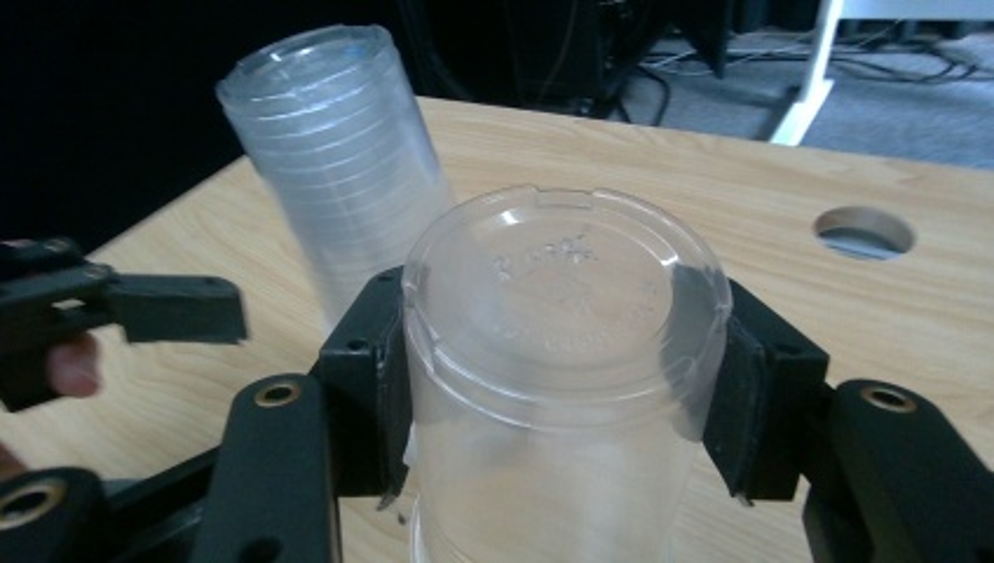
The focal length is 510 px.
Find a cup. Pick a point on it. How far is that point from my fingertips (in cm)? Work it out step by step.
Where the fingertips would meet: at (536, 310), depth ≈ 11.2 cm
Cup: at (568, 299), depth ≈ 8.5 cm
Ahead = object depth - fingertip depth = 8.5 - 11.2 = -2.7 cm
Right of the fingertips ≈ 0.3 cm
Down from the fingertips ≈ -0.3 cm
Distance = √(ahead² + right² + down²) = √((-2.7)² + 0.3² + (-0.3)²) = 2.7 cm
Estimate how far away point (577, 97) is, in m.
1.671
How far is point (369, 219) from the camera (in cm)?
14.9
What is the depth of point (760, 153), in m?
0.376
